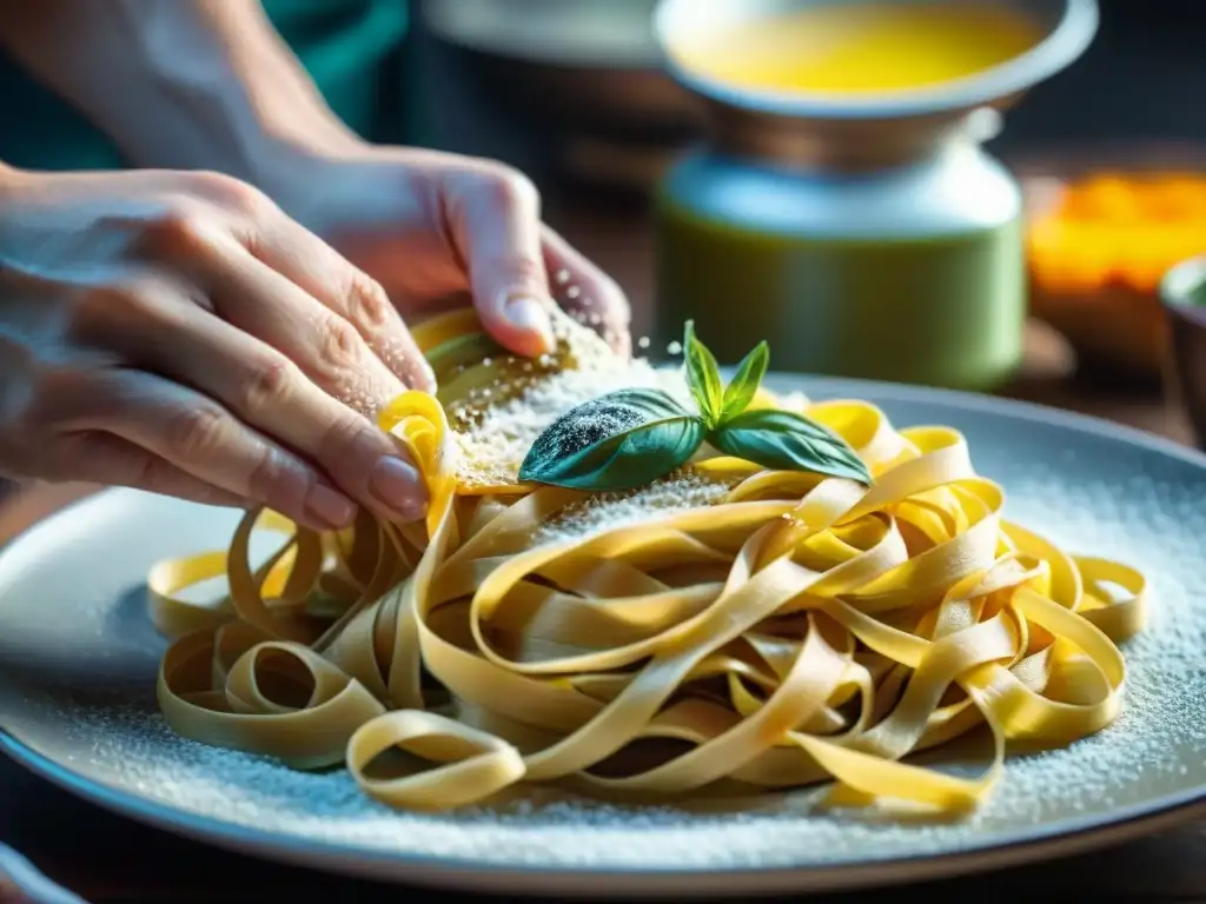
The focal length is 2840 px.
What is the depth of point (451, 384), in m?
0.67
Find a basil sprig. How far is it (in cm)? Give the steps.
Location: (678, 432)
Opposite edges: (534, 444), (840, 437)
Size in the image = √((840 − 534)² + (444 − 437)²) = 306 px
Physical size ≈ 6.6 cm
Depth = focal length × physical size / size in the image = 2840 × 6.6 / 306 = 61.3 cm
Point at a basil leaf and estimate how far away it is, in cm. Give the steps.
Location: (615, 443)
Opposite edges: (521, 466), (702, 423)
Size in the image = √((702 − 521)² + (466 − 423)²) = 186 px
Physical size ≈ 4.0 cm
Depth = focal length × physical size / size in the image = 2840 × 4.0 / 186 = 61.1 cm
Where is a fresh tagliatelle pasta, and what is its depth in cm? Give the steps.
Location: (648, 609)
Opposite edges: (156, 609), (1140, 616)
Size in the image = √((1140 − 156)² + (616 − 609)²) = 984 px
Physical size ≈ 21.4 cm
Depth = focal length × physical size / size in the image = 2840 × 21.4 / 984 = 61.8 cm
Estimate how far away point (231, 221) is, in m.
0.64
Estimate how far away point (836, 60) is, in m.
0.88
